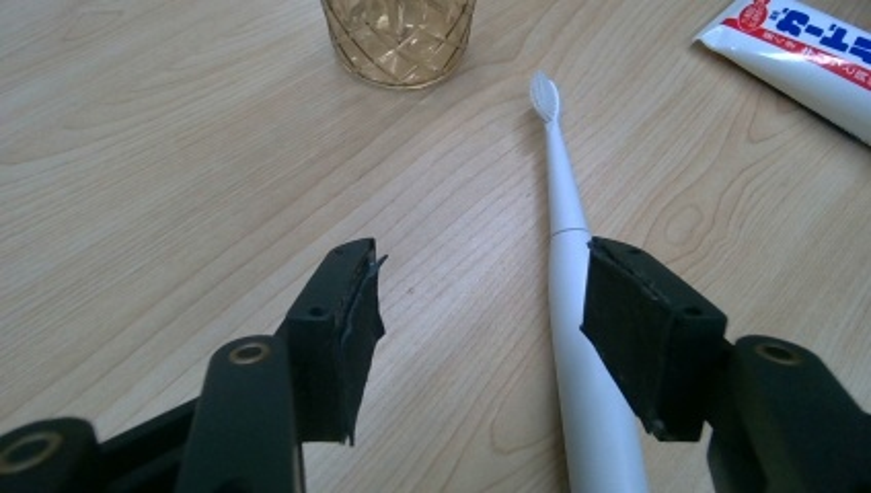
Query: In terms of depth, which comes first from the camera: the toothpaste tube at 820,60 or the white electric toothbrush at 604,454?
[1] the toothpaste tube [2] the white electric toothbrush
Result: [2] the white electric toothbrush
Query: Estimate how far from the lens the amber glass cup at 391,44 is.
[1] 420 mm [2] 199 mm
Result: [2] 199 mm
